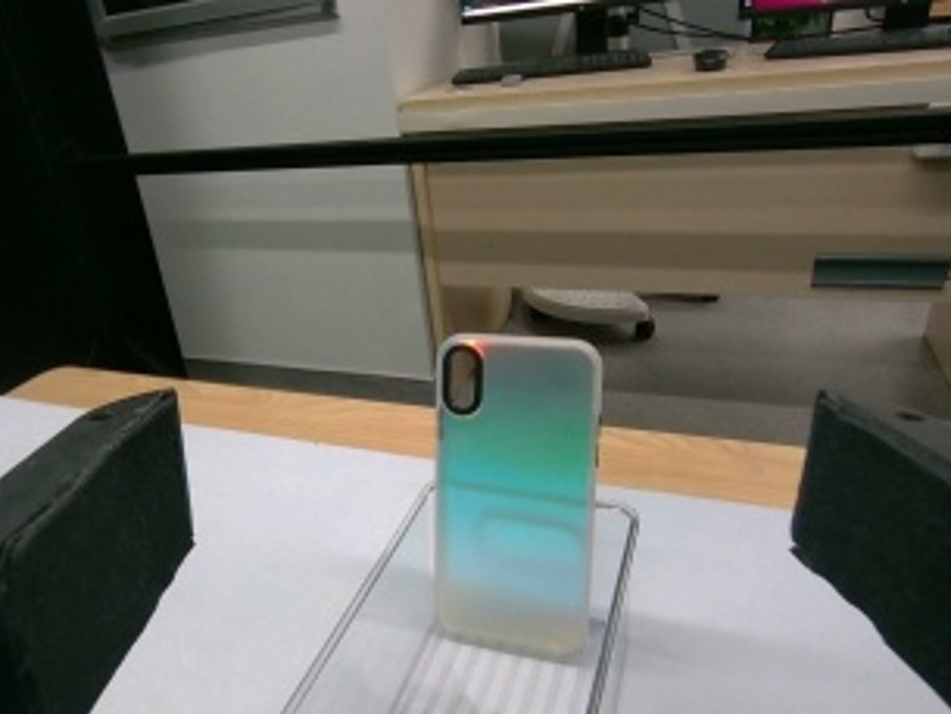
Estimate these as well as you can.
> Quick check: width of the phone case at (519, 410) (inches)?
About 2.8 inches.
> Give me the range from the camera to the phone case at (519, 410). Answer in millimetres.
It's 297 millimetres away.
